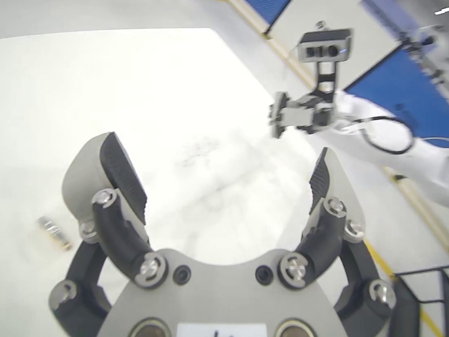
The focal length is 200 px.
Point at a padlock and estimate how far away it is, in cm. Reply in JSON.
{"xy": [53, 233], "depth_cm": 22.1}
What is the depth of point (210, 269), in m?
0.06
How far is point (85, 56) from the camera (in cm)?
35.8
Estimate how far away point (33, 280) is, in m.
0.19
